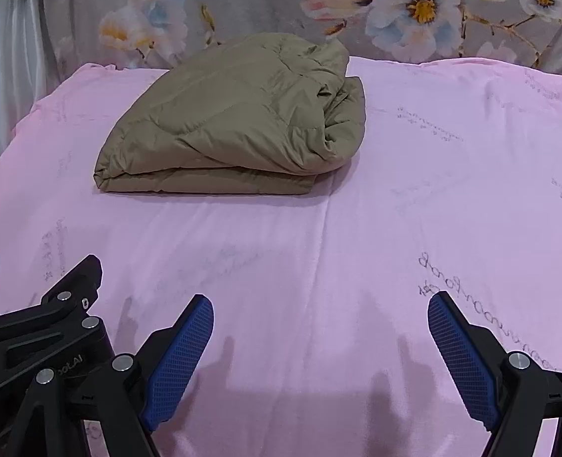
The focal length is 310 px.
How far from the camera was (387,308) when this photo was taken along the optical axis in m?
0.167

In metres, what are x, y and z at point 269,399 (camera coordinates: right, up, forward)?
(-0.008, -0.084, 0.136)

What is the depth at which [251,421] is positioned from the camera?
128 mm

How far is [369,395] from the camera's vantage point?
0.428 ft

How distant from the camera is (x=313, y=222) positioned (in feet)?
0.767

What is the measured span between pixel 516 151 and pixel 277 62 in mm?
310

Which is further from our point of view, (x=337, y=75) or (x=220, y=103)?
(x=337, y=75)

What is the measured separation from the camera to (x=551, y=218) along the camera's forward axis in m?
0.196

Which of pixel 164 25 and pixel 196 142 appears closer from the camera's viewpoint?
pixel 196 142

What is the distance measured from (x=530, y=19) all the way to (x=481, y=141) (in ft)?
1.520

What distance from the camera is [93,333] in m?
0.089

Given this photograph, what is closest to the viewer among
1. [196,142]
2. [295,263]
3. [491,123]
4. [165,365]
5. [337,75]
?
[165,365]

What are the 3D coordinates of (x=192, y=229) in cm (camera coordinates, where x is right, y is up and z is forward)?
(-7.1, -0.1, 24.1)

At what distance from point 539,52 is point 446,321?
0.773m

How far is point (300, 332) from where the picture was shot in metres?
0.164

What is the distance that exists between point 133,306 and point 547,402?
0.717 feet

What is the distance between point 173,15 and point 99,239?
1.932ft

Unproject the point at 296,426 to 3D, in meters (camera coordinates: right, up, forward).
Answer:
(0.004, -0.093, 0.124)

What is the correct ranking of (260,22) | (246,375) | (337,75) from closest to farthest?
1. (246,375)
2. (337,75)
3. (260,22)

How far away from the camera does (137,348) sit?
0.163 meters

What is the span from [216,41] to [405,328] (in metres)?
0.694

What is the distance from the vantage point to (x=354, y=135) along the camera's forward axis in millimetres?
250

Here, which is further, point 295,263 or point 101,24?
point 101,24
